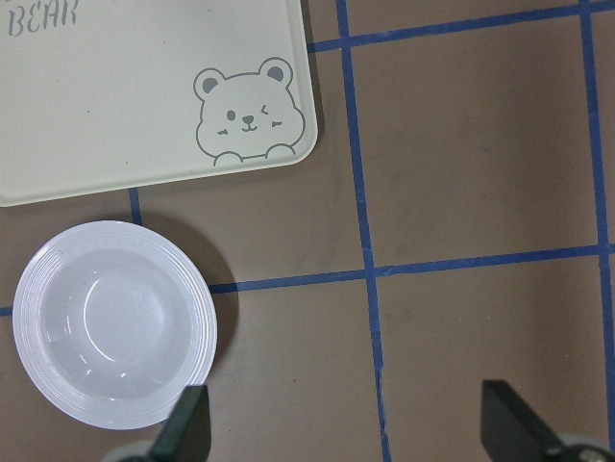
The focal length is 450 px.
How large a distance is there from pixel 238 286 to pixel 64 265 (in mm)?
183

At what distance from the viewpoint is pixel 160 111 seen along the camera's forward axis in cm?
47.3

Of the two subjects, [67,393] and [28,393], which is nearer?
[67,393]

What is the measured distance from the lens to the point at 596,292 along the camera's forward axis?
46.0 cm

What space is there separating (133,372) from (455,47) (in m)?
0.48

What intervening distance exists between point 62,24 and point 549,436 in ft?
1.81

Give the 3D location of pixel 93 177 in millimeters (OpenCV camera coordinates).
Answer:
(-234, -58, 485)

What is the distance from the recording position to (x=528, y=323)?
18.44 inches

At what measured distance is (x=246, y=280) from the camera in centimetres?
48.7

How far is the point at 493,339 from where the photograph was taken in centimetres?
47.3

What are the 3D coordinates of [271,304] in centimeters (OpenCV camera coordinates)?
(-4.1, 8.0, 48.7)

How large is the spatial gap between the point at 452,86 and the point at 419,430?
367 mm

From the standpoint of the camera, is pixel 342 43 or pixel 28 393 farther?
pixel 28 393

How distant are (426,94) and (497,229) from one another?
0.512ft

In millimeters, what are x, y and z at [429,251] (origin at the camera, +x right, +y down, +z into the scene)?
(125, 22, 468)

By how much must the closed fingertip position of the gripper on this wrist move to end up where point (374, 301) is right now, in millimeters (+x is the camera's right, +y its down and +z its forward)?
(58, 18, 318)

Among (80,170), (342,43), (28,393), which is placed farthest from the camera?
(28,393)

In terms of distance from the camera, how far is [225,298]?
49.0 cm

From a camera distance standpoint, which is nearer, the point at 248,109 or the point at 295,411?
the point at 248,109

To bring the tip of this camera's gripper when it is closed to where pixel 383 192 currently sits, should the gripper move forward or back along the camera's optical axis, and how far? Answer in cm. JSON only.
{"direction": "forward", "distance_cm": 30.5}

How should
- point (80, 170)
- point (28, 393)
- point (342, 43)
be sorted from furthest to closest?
point (28, 393)
point (80, 170)
point (342, 43)

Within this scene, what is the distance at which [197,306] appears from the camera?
465 millimetres

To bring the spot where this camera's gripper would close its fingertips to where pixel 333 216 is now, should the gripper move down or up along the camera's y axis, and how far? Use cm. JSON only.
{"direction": "up", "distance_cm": 7.3}

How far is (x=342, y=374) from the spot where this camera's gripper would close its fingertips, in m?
0.34

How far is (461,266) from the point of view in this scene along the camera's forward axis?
46.8cm

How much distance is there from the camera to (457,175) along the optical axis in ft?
1.50

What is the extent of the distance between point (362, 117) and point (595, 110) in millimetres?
230
